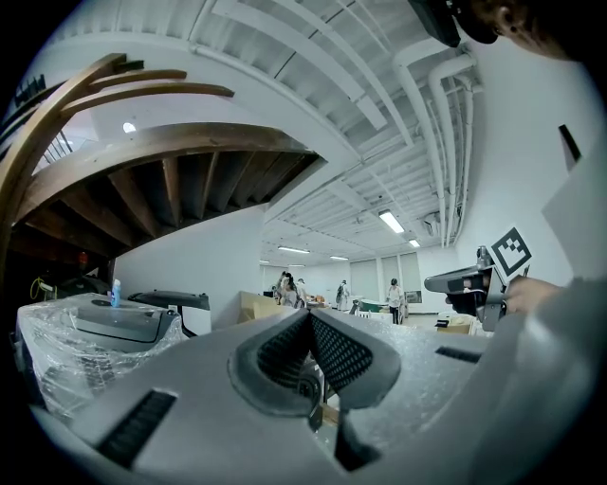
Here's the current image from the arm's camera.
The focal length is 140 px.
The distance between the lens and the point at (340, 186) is 177 centimetres.
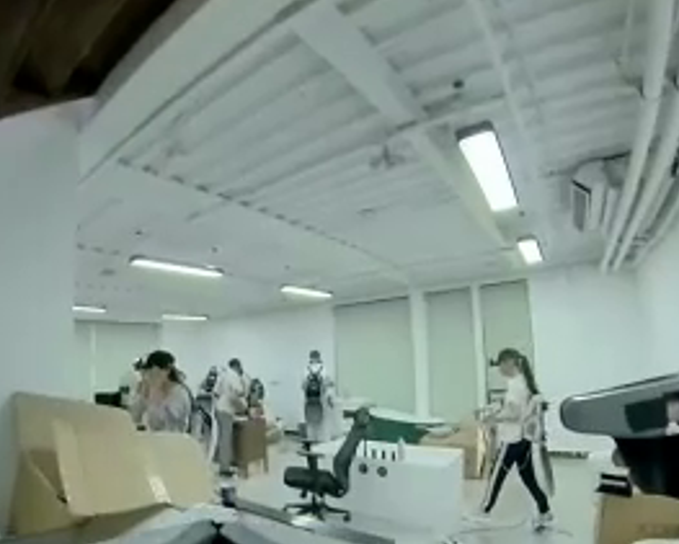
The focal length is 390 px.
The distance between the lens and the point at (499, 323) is 562 centimetres.
